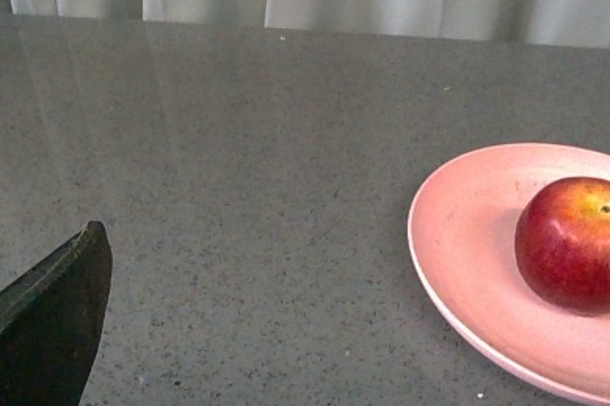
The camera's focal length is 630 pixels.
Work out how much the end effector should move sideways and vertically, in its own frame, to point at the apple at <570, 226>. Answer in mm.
Right 147 millimeters, then down 163 millimeters.
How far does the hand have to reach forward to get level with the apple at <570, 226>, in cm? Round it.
20 centimeters.
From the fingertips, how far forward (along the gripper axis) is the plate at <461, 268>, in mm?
231 millimeters.
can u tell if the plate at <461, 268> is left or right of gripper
Right.
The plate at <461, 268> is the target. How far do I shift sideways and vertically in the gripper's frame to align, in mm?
Right 100 millimeters, then down 225 millimeters.
